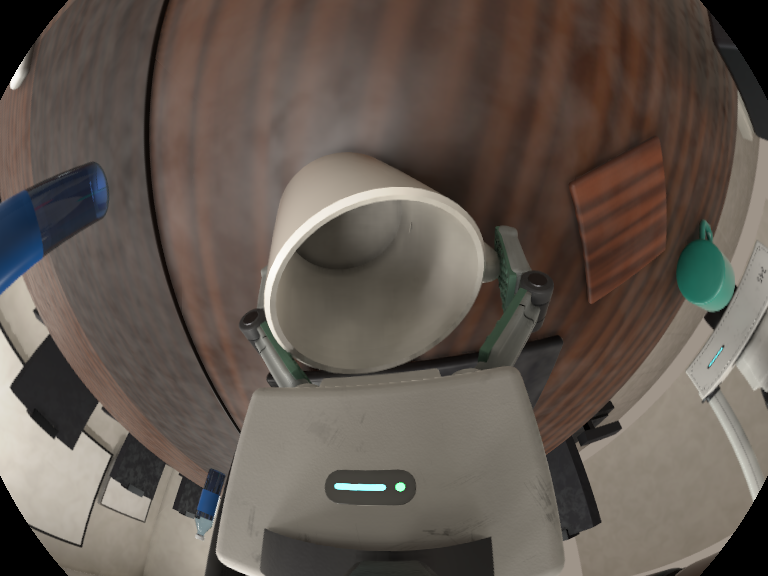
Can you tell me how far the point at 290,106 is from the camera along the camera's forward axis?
5.22 inches

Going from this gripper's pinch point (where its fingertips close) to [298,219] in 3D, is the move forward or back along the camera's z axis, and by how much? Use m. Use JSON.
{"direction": "back", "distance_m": 0.083}

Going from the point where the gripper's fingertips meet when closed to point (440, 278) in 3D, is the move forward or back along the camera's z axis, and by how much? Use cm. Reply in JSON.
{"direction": "back", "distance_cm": 2.4}

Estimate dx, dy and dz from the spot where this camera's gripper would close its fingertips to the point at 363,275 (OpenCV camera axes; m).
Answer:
(-0.017, 0.010, 0.020)

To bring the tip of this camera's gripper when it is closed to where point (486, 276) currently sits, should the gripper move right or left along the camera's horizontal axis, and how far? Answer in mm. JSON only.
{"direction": "right", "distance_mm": 49}

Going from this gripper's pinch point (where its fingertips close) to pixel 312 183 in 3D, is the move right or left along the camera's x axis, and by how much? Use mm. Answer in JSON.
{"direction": "left", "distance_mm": 31}

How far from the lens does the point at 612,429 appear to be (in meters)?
0.823

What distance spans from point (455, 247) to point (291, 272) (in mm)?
88

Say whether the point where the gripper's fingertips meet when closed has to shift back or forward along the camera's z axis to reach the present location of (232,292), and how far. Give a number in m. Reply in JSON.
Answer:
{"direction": "forward", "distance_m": 0.055}

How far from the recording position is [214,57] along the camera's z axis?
10.2 cm

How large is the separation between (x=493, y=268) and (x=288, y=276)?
0.349ft

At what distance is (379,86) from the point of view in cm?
12.8

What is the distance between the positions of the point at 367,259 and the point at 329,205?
11.7 cm

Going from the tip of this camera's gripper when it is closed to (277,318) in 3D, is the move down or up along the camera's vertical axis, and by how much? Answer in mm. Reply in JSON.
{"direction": "down", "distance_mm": 30}

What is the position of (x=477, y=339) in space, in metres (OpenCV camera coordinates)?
(0.093, 0.051, 0.242)

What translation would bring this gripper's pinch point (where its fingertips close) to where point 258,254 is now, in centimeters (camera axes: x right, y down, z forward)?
(-10.5, -0.8, 3.5)

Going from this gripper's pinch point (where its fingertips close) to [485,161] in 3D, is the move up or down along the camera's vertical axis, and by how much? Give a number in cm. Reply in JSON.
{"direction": "up", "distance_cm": 6.8}

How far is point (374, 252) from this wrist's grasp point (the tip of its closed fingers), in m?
0.028

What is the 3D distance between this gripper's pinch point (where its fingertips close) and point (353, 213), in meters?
0.036

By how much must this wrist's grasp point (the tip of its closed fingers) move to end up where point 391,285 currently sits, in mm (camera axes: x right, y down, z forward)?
(2, 17, 5)
